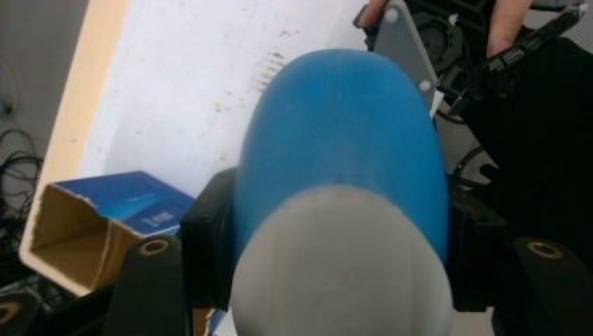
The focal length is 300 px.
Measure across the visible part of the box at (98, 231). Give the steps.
True span ~ 17.9 cm
Opposite edges: (69, 288), (130, 172)
Span in the image = sqrt((130 - 69)**2 + (288 - 172)**2) = 131 px
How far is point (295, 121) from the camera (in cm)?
6.8
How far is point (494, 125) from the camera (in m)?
0.52
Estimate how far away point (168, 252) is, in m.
0.07
